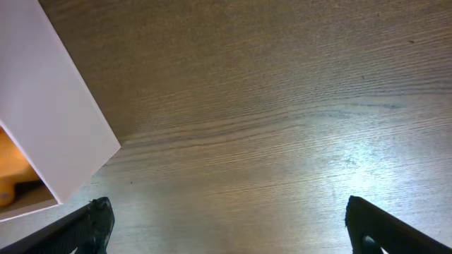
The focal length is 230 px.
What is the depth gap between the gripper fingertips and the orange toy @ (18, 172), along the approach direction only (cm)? about 11.8cm
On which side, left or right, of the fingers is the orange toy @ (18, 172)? left
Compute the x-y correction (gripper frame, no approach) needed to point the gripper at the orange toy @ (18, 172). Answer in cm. left: 21.1cm / down: 6.8cm
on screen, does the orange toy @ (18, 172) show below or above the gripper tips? above
